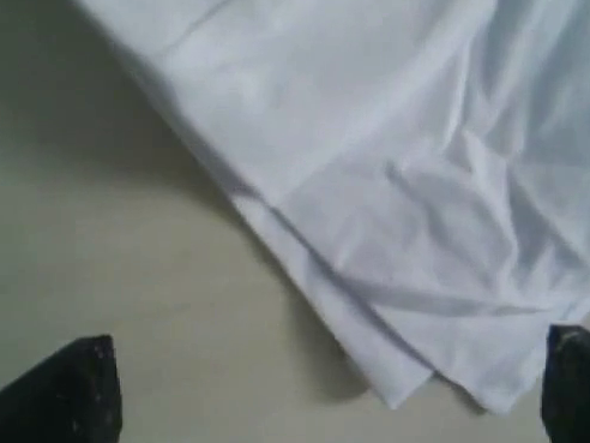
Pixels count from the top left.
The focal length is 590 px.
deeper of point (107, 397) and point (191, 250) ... point (191, 250)
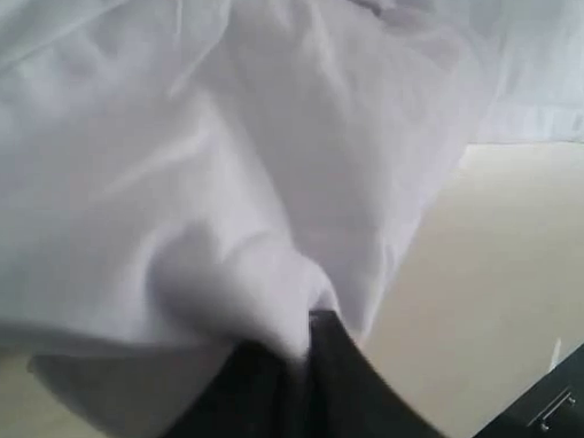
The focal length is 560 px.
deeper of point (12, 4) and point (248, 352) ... point (12, 4)
